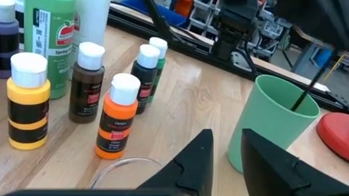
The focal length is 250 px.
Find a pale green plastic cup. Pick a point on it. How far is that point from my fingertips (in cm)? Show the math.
Where the fingertips would meet: at (225, 138), depth: about 10.9 cm
Pale green plastic cup: at (269, 129), depth: about 28.7 cm
Forward = object depth - fingertip depth = 28.7 - 10.9 = 17.8 cm
Right of the fingertips: about 6.8 cm
Down from the fingertips: about 2.0 cm
Distance = sqrt(forward^2 + right^2 + down^2) = sqrt(17.8^2 + 6.8^2 + 2.0^2) = 19.2 cm
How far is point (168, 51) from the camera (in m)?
0.575
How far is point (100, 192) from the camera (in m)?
0.035
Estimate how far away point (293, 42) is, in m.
3.760
